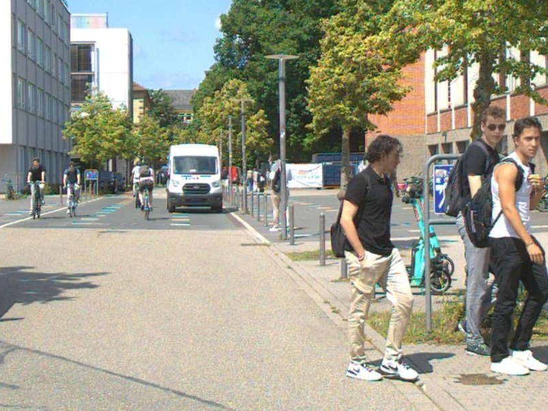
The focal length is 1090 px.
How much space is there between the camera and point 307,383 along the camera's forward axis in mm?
7938

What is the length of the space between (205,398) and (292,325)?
3519 millimetres

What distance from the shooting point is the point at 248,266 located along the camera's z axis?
17.4 metres

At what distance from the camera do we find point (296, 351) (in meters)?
9.29

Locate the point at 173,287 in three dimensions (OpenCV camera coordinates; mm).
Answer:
(-1327, 1025, 14307)

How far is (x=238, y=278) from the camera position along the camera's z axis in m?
15.6

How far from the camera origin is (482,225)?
831cm

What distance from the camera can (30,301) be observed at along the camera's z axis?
12.6 m

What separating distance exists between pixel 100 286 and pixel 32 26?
65899 millimetres

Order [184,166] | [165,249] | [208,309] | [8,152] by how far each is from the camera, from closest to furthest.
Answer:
[208,309] → [165,249] → [184,166] → [8,152]

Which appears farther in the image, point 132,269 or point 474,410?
point 132,269

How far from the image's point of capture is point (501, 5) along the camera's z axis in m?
9.36

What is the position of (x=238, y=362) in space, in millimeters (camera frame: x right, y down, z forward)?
(-287, 1207, 8834)

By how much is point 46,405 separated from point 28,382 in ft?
2.59

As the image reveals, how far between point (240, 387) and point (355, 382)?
32.8 inches

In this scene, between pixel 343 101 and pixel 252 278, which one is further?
pixel 343 101

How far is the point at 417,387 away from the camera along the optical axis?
26.2ft

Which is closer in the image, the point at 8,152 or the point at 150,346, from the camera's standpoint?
the point at 150,346

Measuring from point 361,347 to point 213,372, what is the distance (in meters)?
1.14

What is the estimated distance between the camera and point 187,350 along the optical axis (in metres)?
9.35

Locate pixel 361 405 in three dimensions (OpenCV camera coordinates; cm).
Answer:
(58, 127, 734)

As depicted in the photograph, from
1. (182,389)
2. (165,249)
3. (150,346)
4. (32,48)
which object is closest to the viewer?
(182,389)

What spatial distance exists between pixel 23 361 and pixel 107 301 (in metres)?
3.99
